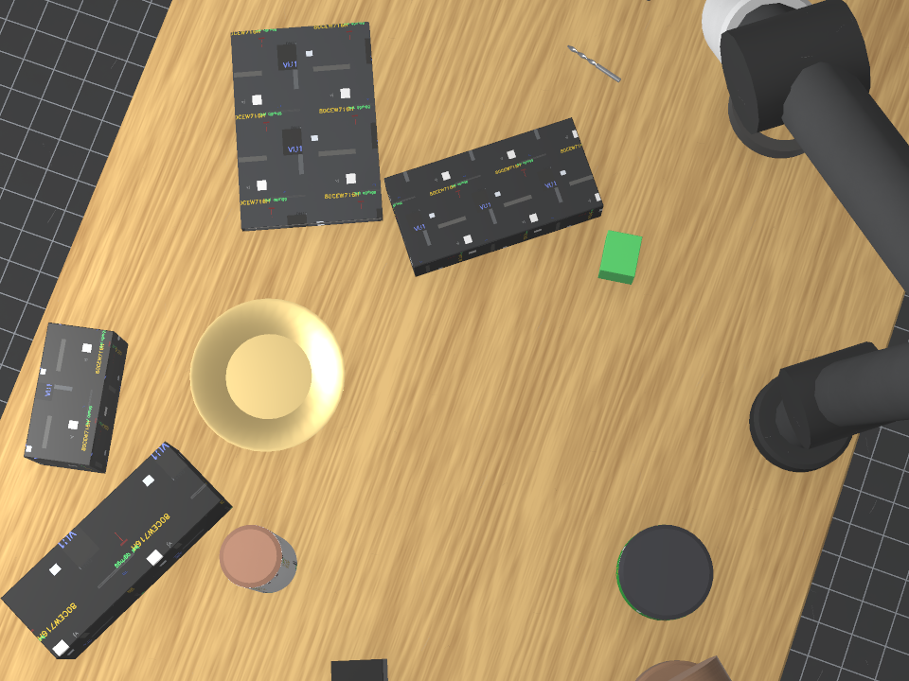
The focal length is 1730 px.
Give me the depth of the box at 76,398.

1.55 m

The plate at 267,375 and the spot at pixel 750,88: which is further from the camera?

the plate at 267,375

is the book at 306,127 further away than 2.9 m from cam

no

